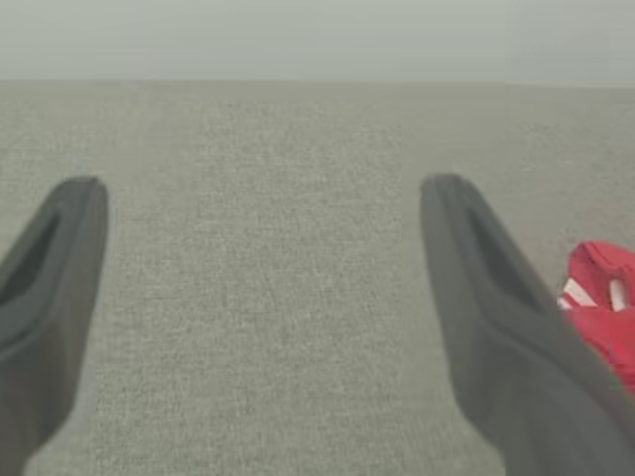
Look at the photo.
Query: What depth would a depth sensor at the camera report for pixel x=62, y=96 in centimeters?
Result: 45.4 centimetres
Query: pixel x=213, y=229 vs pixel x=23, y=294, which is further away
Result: Pixel x=213, y=229
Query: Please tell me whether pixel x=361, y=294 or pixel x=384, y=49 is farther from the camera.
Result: Pixel x=384, y=49
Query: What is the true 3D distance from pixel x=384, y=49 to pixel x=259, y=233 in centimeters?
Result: 42.0 centimetres
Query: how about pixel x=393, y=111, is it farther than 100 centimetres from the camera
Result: No
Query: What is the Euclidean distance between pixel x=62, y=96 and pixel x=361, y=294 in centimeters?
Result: 23.5 centimetres
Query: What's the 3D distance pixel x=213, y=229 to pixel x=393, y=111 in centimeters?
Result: 17.0 centimetres
